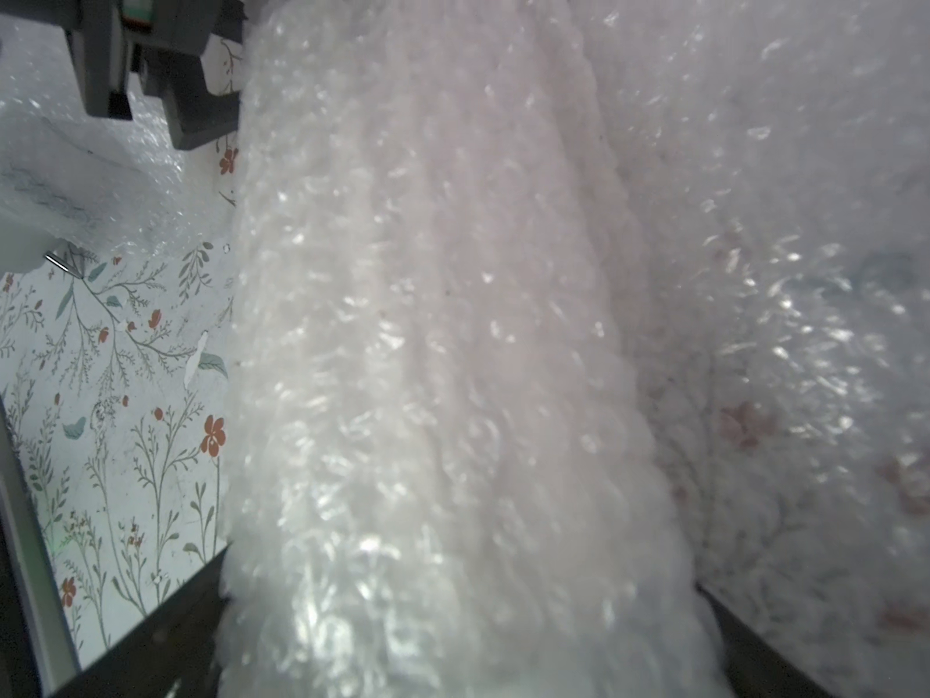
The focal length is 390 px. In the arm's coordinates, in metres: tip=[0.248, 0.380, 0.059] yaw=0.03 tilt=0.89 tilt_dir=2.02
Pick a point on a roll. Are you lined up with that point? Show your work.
Roll: pixel (432, 362)
Going straight down, the gripper lands at: (498, 543)
Error right in the image ≈ 0.020 m, ignoring height (the point only appears left of the landing spot because of the viewpoint)
Error up in the image ≈ 0.033 m
Image right, in the arm's axes = (cos(yaw), sin(yaw)) = (cos(0.03), sin(0.03)) = (1.000, 0.030)
Image up, in the arm's axes = (-sin(yaw), cos(yaw)) = (-0.030, 1.000)
Move = error right × image right + error up × image up = 0.020 × (1.000, 0.030) + 0.033 × (-0.030, 1.000) = (0.019, 0.034) m
Goal = tip + move = (0.248, 0.380) + (0.019, 0.034) = (0.267, 0.414) m
Distance to move = √(0.019² + 0.034²) = 0.039 m
Lined up (within 0.02 m)? 0.039 ≥ 0.02, so no
